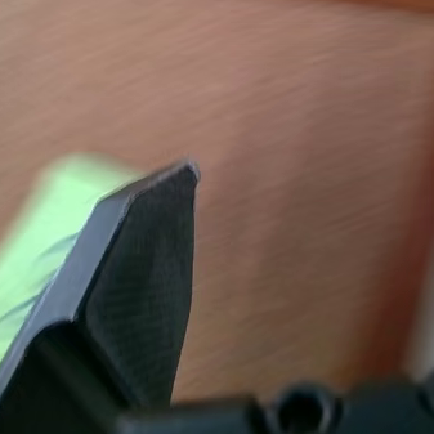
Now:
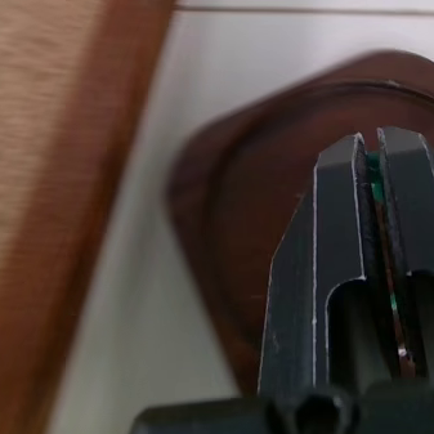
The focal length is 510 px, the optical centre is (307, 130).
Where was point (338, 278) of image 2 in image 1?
on the gripper
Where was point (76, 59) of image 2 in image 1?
[426, 109]
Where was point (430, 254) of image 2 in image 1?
on the gripper
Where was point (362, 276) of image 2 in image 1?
on the gripper
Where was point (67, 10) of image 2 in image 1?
[416, 69]
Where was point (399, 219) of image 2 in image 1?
on the gripper
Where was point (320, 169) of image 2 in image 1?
on the gripper
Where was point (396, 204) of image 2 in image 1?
on the gripper
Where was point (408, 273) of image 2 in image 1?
on the gripper
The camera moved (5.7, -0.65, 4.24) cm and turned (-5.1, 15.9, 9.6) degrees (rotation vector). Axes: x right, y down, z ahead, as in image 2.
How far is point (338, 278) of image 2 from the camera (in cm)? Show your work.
Same point in image 1: it moves with the camera, so can't triangulate
Depth ≈ 6.4 cm
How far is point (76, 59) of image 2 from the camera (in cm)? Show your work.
Same point in image 1: (426, 109)
Lens distortion: small
Without the rotation = (426, 109) rotated by (5.1, -15.9, -9.6) degrees = (274, 57)
Parallax in x = 274 - 76 = 198 px
Pixels from centre = 274 - 307 = -33 px
Depth = (focal length × move right - pixels from centre × move ahead) / parallax = (510 × 5.7 - (-33) × 4.24) / 198 = (2907 - (-139.92)) / 198 = 3046.92 / 198 = 15.4 cm
